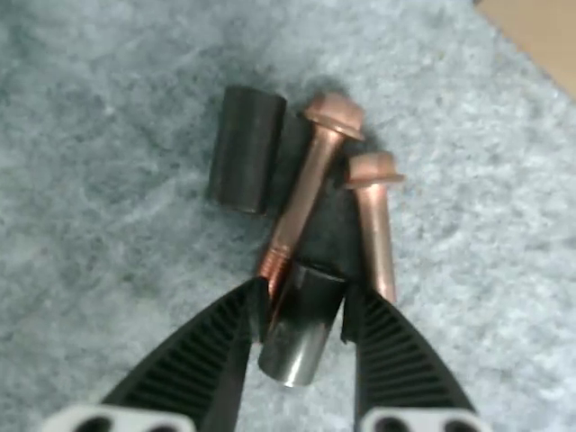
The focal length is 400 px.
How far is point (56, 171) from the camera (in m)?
0.123
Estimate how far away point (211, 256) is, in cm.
12.5
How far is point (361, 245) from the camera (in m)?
0.121
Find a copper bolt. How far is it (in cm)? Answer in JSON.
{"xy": [373, 173], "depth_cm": 11.0}
